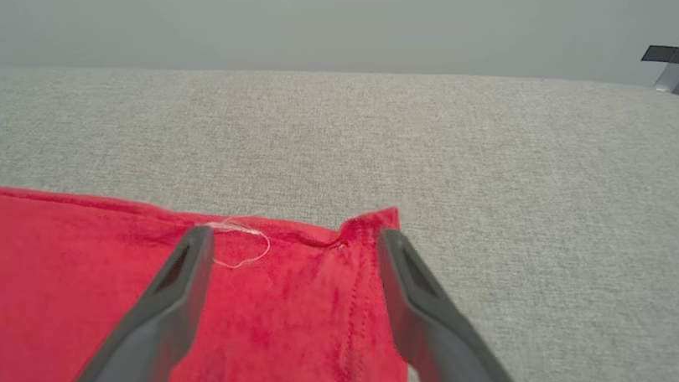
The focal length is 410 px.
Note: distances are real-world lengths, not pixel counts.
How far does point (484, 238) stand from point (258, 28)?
0.409 meters

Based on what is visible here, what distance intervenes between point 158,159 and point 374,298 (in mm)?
141

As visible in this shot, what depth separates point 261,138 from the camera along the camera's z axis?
0.797 ft

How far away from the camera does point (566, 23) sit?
0.517 meters

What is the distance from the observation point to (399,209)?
0.208 m

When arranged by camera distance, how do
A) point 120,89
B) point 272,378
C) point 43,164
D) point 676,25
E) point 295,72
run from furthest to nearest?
point 676,25 → point 295,72 → point 120,89 → point 43,164 → point 272,378

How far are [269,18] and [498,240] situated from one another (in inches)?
15.96

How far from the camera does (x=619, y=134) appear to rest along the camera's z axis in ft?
0.925

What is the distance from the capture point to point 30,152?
21.4cm

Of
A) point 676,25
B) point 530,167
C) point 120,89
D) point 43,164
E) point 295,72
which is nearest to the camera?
point 43,164

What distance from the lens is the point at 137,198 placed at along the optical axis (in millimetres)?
196

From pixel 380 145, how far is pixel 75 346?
183 mm

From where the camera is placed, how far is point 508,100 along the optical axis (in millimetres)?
305

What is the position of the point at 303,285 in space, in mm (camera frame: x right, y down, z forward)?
(-15, 38, 166)

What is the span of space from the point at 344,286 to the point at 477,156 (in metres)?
0.126

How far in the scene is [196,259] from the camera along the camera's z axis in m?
0.089

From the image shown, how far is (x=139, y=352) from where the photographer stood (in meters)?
0.065

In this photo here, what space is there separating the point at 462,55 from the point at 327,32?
0.558 feet

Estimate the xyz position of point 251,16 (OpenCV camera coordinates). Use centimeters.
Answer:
(-10.6, -21.1, 49.1)

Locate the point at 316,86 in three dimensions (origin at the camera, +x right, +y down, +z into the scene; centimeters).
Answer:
(-1.8, -7.7, 30.6)

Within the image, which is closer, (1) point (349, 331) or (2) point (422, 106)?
(1) point (349, 331)

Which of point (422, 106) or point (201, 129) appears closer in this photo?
point (201, 129)

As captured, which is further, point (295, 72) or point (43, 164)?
point (295, 72)
